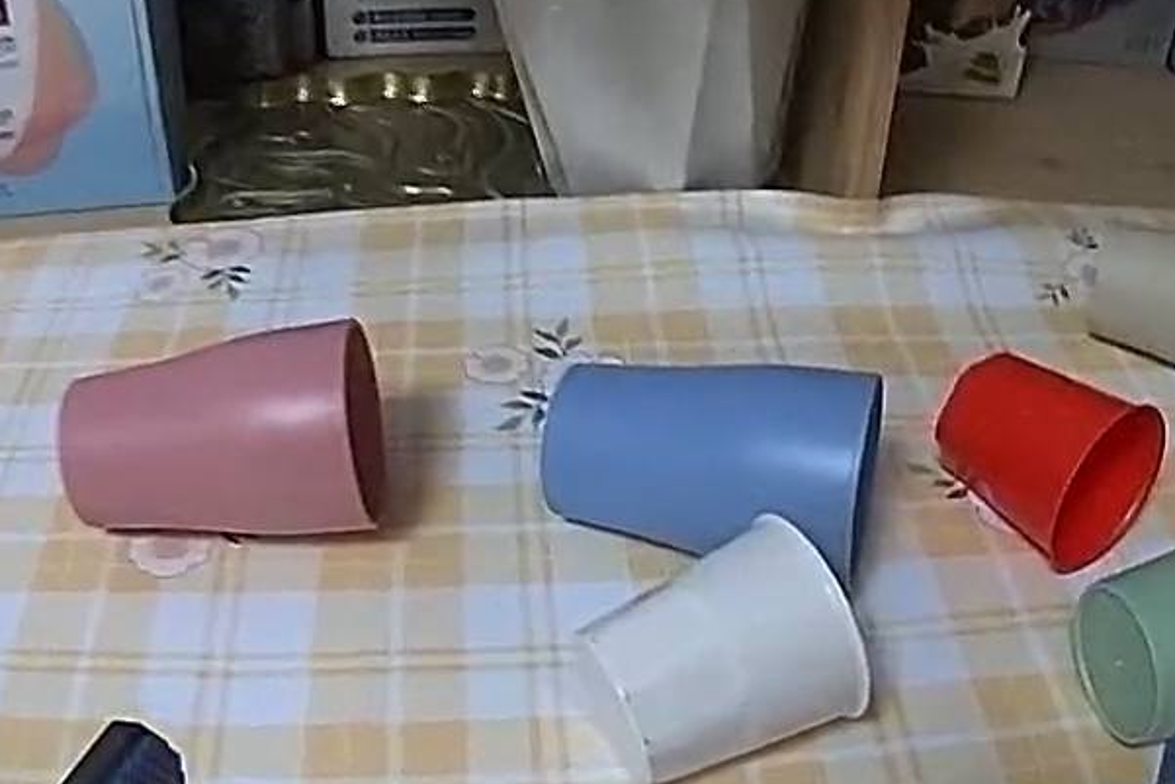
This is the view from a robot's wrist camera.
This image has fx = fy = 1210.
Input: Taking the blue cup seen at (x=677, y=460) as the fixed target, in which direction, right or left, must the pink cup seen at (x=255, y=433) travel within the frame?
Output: right
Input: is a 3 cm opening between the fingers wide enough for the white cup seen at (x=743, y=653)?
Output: no
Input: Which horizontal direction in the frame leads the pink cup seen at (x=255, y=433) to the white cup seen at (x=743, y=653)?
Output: right
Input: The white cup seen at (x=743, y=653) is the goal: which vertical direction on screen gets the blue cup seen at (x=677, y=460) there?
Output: down
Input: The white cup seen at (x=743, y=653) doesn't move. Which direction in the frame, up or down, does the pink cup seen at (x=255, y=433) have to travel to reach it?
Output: down
